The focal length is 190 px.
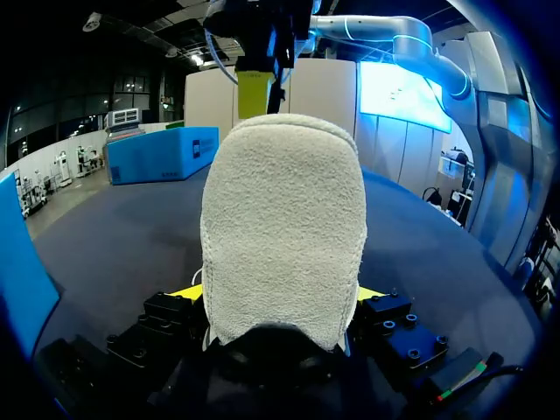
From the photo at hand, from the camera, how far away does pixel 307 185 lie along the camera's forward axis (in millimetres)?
67

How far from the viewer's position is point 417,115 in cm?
124.8

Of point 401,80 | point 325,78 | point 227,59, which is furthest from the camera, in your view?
point 227,59

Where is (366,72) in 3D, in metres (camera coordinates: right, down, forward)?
(0.974, -1.578, 1.421)

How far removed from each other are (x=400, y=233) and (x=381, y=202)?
0.430 feet

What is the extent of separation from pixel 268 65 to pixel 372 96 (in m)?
2.10

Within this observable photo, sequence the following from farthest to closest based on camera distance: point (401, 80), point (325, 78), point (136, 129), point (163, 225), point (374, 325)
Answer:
1. point (136, 129)
2. point (325, 78)
3. point (401, 80)
4. point (163, 225)
5. point (374, 325)

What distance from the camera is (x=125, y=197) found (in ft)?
1.08

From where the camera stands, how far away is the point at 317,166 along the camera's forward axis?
0.07 metres

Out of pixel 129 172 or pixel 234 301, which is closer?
pixel 234 301

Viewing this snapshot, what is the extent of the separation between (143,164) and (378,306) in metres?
0.57

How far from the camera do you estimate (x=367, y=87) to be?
150.2 cm

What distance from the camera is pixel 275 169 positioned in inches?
2.62

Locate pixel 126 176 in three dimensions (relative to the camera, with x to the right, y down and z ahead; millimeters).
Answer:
(-463, -117, 415)

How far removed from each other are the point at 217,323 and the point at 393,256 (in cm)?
20.0

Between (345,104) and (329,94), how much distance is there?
0.714 feet

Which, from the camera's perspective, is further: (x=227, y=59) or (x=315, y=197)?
(x=227, y=59)

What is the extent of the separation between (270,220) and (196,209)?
9.85 inches

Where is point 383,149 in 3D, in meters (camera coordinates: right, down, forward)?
(1.372, -0.852, 2.023)

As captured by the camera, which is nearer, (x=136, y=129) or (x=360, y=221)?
(x=360, y=221)

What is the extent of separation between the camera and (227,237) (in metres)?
0.07

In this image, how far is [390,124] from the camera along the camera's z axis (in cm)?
185.1

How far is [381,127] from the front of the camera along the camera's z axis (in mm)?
1843
